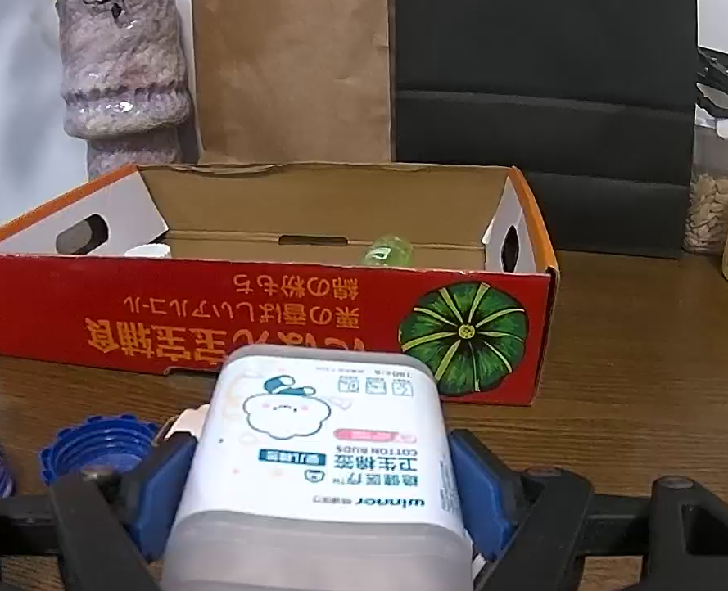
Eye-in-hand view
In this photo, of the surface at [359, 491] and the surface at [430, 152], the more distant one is the surface at [430, 152].
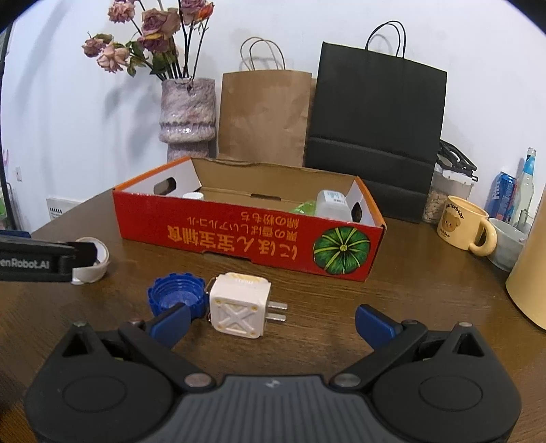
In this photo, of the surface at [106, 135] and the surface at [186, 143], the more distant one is the surface at [106, 135].
